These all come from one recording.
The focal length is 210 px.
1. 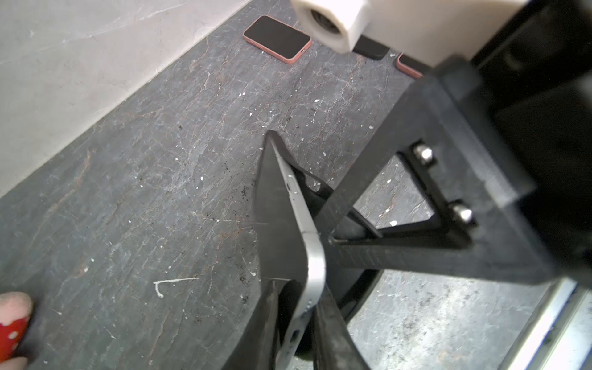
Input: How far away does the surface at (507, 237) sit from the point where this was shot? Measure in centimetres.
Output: 5.9 cm
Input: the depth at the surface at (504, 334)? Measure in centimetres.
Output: 21.6 cm
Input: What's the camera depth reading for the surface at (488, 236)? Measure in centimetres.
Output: 6.3 cm
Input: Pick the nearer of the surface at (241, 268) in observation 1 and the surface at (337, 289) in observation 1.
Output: the surface at (337, 289) in observation 1
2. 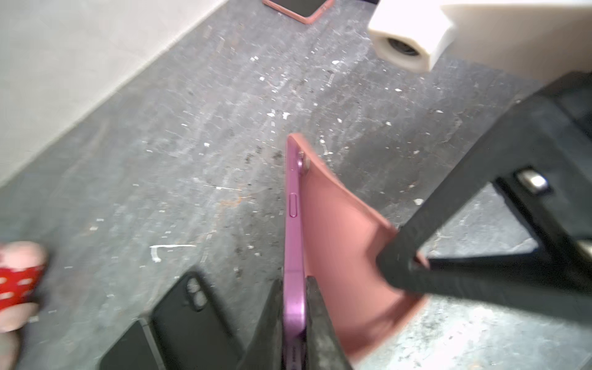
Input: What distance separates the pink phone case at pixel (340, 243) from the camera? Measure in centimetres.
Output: 11.6 cm
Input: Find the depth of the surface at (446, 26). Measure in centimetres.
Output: 8.3 cm
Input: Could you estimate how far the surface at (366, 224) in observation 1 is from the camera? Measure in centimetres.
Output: 9.7 cm
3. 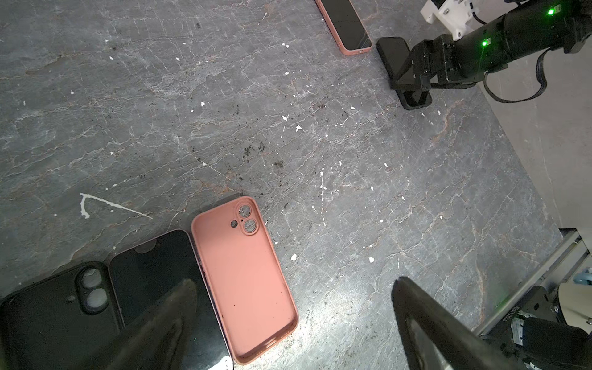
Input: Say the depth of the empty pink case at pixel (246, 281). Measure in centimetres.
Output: 23.0 cm
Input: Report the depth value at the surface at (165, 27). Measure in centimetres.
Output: 28.7 cm
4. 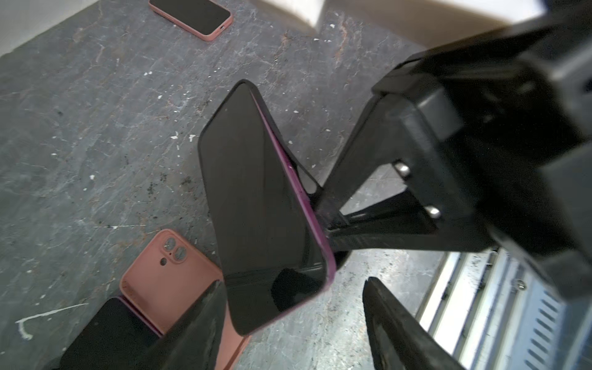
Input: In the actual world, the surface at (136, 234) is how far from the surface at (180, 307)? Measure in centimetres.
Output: 9.9 cm
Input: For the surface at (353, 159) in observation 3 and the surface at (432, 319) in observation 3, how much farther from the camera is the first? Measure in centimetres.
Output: 25.0 cm
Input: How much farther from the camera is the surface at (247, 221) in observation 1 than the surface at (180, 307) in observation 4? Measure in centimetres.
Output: 8.3 cm
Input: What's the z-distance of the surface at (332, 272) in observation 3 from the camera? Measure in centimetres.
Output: 26.3 cm
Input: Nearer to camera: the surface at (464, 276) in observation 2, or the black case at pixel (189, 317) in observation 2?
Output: the surface at (464, 276) in observation 2
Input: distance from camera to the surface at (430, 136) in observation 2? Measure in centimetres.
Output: 24.4 cm
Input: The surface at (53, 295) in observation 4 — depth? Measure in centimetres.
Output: 22.7 cm
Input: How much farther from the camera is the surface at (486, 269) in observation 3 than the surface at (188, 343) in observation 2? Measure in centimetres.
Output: 11.6 cm
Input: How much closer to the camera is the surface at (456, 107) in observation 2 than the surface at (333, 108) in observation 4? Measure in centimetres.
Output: 7.3 cm
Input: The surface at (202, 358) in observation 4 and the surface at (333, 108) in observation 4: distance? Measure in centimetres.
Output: 30.9 cm
